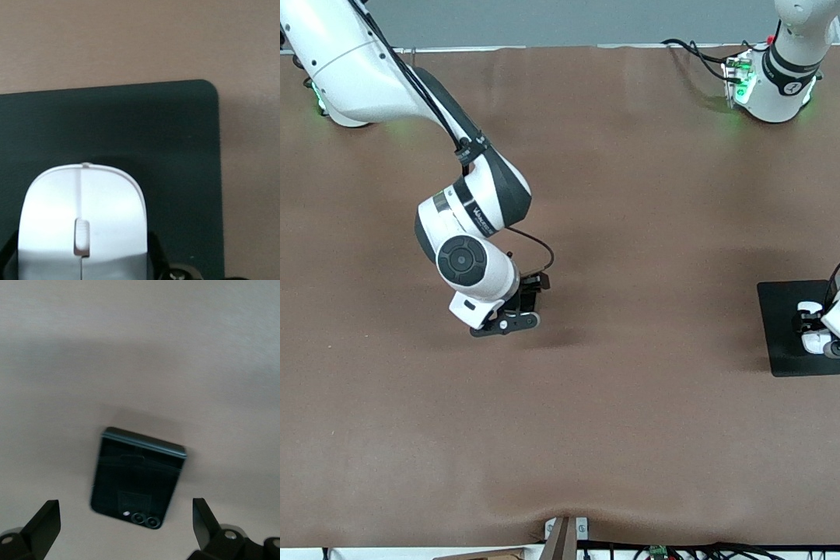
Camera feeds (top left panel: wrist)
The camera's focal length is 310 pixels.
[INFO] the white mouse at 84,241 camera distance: 12.8 cm
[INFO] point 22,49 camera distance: 16.9 cm
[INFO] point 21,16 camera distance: 16.7 cm
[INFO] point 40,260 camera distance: 12.6 cm
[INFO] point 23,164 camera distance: 17.3 cm
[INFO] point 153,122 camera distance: 18.3 cm
